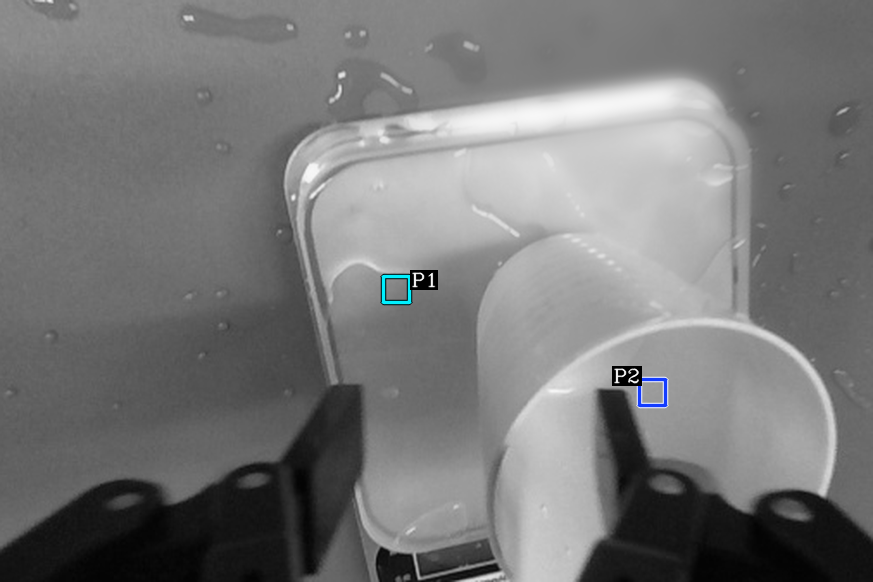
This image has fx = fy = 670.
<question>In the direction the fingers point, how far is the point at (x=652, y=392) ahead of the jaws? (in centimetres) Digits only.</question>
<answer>4.1</answer>
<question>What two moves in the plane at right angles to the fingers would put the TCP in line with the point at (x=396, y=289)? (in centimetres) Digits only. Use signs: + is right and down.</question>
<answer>-2.8, -2.9</answer>
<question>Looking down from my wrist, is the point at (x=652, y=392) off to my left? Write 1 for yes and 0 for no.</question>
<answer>0</answer>
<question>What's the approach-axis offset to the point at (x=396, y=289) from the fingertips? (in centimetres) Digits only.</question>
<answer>4.3</answer>
